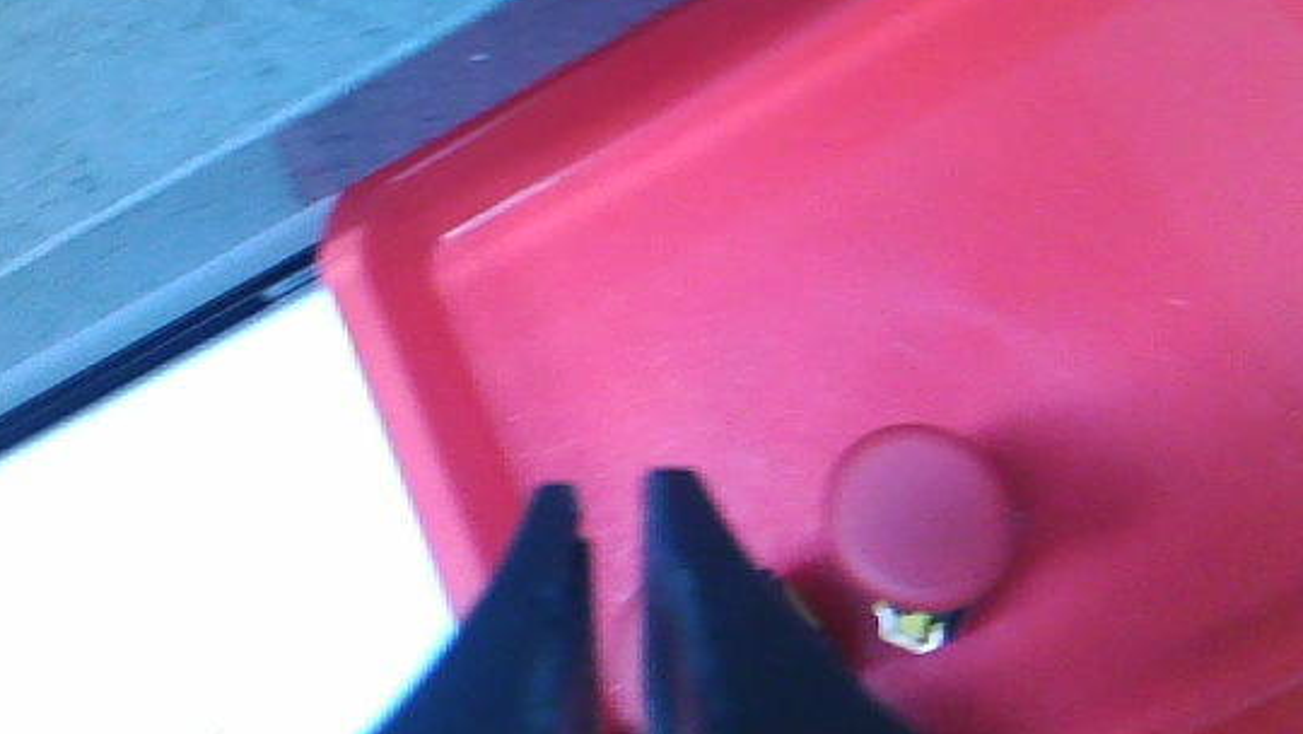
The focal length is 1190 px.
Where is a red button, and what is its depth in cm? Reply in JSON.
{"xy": [925, 513], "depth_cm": 24.1}
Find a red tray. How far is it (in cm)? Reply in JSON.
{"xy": [1190, 83], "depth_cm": 33.1}
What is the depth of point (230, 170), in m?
0.308
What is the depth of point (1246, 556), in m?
0.288
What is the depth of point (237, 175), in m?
0.311
